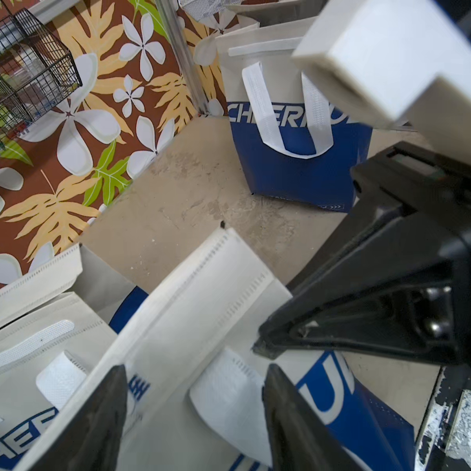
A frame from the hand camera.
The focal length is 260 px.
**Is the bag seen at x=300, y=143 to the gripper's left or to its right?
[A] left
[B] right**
[B]

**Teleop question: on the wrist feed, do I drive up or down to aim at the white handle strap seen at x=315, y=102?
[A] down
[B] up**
[B]

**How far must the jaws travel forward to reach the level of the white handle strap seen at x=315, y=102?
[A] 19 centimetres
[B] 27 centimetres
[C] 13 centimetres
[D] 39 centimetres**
[B]

